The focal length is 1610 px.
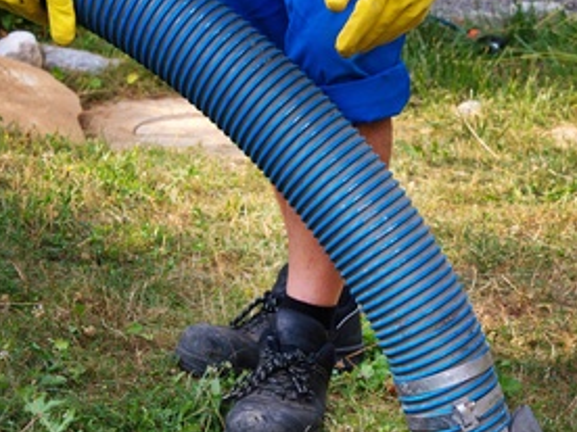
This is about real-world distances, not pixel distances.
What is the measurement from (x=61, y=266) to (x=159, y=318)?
0.99ft

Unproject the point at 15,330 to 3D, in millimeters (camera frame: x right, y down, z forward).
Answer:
(-472, 200, 2861)

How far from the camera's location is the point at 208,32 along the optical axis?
228 cm

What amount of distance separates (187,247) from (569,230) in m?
0.88

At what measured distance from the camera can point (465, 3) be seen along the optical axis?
574cm

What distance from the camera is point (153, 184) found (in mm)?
3881

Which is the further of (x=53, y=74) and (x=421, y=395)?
(x=53, y=74)

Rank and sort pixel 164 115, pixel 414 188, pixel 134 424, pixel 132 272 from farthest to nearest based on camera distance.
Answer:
pixel 164 115 > pixel 414 188 > pixel 132 272 > pixel 134 424

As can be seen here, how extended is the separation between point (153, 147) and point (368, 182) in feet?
7.10

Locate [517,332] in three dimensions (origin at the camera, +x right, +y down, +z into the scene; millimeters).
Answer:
(441, 226, 3093)

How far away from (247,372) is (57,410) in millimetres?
351

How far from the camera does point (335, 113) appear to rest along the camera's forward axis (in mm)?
2245

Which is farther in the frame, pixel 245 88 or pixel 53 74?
pixel 53 74

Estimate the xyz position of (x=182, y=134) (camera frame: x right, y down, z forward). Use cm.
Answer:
(-29, -23, 454)

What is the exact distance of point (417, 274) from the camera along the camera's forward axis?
7.02 feet

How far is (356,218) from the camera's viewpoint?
2.16m

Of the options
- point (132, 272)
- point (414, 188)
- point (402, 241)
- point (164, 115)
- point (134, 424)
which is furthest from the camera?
point (164, 115)

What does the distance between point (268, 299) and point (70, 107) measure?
175 cm

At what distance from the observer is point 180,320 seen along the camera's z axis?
3.08 meters

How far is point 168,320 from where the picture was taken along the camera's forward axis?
10.1 feet

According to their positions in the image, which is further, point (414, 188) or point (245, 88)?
point (414, 188)

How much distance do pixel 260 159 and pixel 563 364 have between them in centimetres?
96

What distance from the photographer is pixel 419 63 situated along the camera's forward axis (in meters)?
4.76
